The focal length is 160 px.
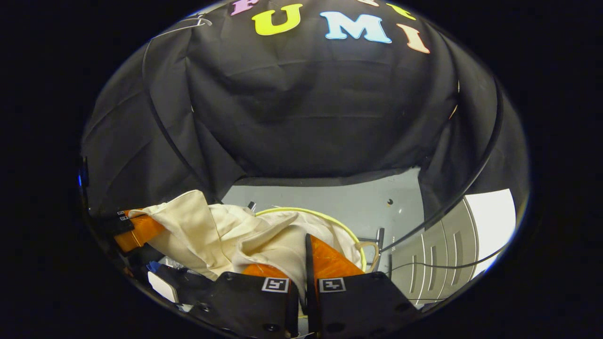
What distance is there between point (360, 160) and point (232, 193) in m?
0.971

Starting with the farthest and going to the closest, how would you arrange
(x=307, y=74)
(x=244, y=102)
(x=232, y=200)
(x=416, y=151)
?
(x=232, y=200)
(x=416, y=151)
(x=244, y=102)
(x=307, y=74)

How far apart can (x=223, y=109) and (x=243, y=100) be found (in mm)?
149

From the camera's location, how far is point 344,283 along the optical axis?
0.202 feet

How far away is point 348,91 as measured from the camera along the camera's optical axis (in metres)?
0.571

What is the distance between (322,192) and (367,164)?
37.4 cm

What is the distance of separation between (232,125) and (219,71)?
1.262 ft

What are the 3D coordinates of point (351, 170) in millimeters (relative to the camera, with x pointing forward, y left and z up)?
(1004, -333, 18)

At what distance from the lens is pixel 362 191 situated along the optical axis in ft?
3.047

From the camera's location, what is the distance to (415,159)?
868 mm

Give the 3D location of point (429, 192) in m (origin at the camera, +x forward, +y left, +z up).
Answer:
(0.768, -0.885, -0.154)

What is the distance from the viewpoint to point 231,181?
112.0 cm

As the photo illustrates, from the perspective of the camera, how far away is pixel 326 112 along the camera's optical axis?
2.233 feet

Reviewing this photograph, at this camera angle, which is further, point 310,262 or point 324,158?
point 324,158

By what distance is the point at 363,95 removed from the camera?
0.578m

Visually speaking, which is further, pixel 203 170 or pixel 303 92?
pixel 203 170

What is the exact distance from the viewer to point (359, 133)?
758 mm
